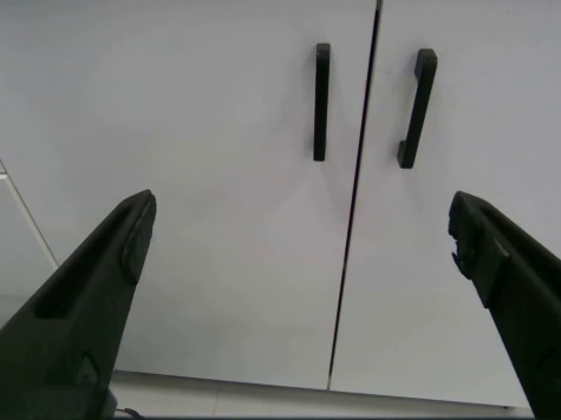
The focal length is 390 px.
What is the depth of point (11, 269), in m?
0.567
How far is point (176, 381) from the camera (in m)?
0.745
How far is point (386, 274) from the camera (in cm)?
52.0
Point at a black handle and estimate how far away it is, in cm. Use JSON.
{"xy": [425, 69], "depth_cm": 32.6}
